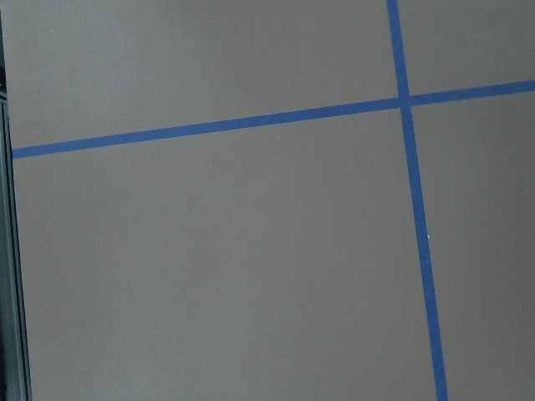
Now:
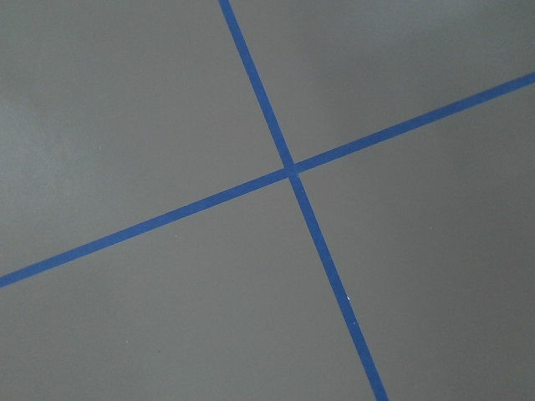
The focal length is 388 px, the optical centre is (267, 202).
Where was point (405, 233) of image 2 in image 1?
[500, 189]
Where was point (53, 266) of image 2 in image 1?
[156, 138]
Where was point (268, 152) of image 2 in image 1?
[387, 78]
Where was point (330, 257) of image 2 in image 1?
[421, 194]
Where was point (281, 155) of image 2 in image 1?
[398, 85]
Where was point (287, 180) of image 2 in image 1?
[398, 110]
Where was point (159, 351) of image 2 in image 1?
[237, 239]
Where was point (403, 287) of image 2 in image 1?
[484, 239]
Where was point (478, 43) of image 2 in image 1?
out of view
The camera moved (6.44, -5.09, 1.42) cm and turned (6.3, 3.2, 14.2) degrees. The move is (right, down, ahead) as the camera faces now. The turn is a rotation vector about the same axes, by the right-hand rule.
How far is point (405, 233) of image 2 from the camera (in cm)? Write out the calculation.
In image 1: (500, 189)
Lens distortion: small
Without the rotation = (500, 189) rotated by (-6.3, -3.2, -14.2) degrees = (466, 179)
Disparity in x = 466 - 405 = 61 px
Pixels from centre = 466 - 267 = 199 px
Depth = (focal length * move right - pixels from centre * move ahead) / disparity = (388 * 6.44 - 199 * 1.42) / 61 = (2498.72 - 282.58) / 61 = 2216.14 / 61 = 36.3 cm
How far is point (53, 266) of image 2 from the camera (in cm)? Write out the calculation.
In image 1: (156, 138)
Lens distortion: small
Without the rotation = (156, 138) rotated by (-6.3, -3.2, -14.2) degrees = (126, 212)
Disparity in x = 126 - 53 = 73 px
Pixels from centre = 126 - 267 = -141 px
Depth = (focal length * move right - pixels from centre * move ahead) / disparity = (388 * 6.44 - (-141) * 1.42) / 73 = (2498.72 - (-200.22)) / 73 = 2698.94 / 73 = 37.0 cm
